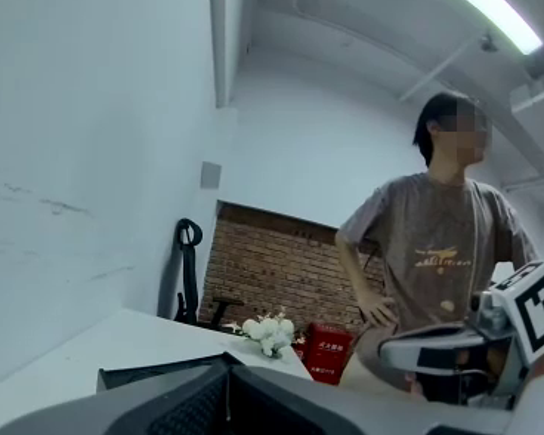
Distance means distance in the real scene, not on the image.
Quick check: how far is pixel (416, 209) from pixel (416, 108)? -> about 260.0 cm
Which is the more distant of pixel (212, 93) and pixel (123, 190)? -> pixel (212, 93)
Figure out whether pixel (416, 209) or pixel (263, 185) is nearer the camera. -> pixel (416, 209)
